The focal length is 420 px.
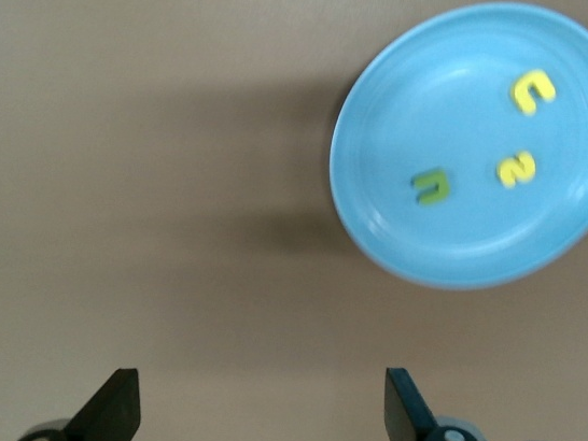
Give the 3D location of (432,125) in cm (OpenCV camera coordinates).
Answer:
(9.8, -6.7, 29.5)

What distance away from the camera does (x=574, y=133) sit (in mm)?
288

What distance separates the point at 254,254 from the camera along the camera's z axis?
34.7 cm

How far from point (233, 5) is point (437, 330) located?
12.01 inches

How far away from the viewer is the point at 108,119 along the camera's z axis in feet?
1.015

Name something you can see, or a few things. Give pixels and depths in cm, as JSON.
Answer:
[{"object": "blue plate", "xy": [448, 86], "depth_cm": 28.4}]

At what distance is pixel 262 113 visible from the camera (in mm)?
301

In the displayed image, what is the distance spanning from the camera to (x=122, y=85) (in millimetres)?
299

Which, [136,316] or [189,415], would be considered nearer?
[136,316]

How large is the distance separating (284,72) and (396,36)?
0.259 ft

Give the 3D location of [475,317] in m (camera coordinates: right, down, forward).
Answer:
(0.156, 0.084, 0.358)

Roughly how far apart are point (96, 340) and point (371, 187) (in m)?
0.294

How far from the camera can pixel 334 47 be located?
28.1 centimetres

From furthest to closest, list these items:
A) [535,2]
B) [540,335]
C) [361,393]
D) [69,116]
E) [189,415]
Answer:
[189,415] → [361,393] → [540,335] → [69,116] → [535,2]

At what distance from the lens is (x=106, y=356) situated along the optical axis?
0.401m

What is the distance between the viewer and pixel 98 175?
1.075 ft

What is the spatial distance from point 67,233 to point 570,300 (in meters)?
0.426

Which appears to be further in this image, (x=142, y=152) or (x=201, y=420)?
(x=201, y=420)
